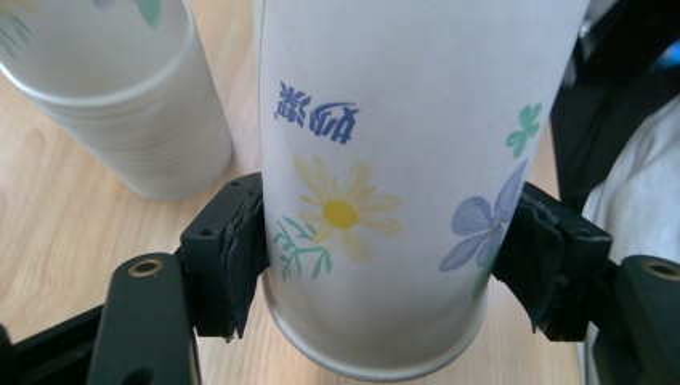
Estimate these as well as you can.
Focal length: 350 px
1. Let me know the depth of the spot at <204, 105>.
1: 35.1 cm
2: 72.4 cm
3: 17.0 cm
3
2. Work out how far the spot at <21, 69> is from the spot at <204, 105>.
1: 3.3 cm
2: 6.8 cm
2
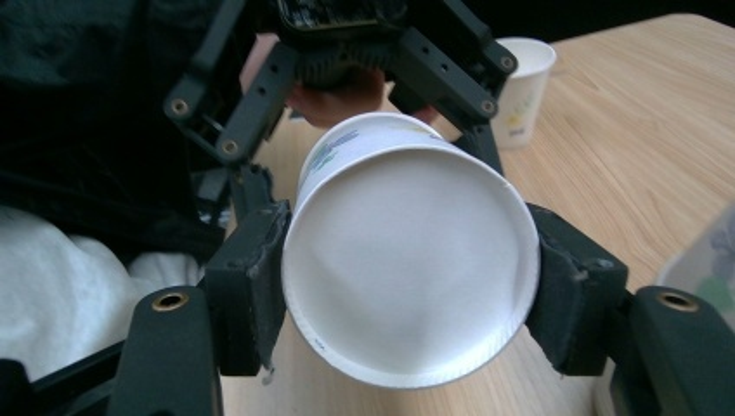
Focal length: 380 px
3. Let me know the depth of the spot at <643, 148>.
1: 32.8 cm
2: 53.0 cm
3: 85.6 cm
4: 20.3 cm
1
4. Work out how far the spot at <328, 389> is from the spot at <631, 281>.
1: 44.6 cm
2: 20.7 cm
2
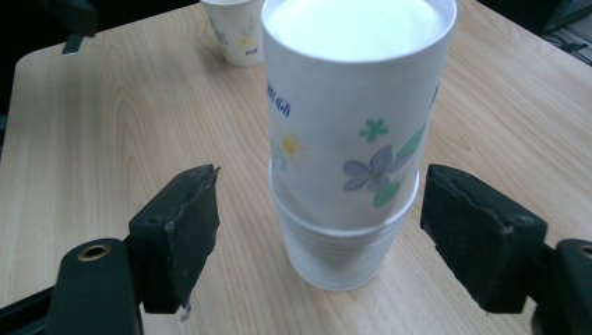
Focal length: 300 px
5. Let me know the depth of the spot at <28, 232>.
1: 53.9 cm
2: 25.6 cm
2
6. Work out how far the spot at <352, 225> is from the spot at <577, 251>.
1: 5.0 cm
2: 7.4 cm
2
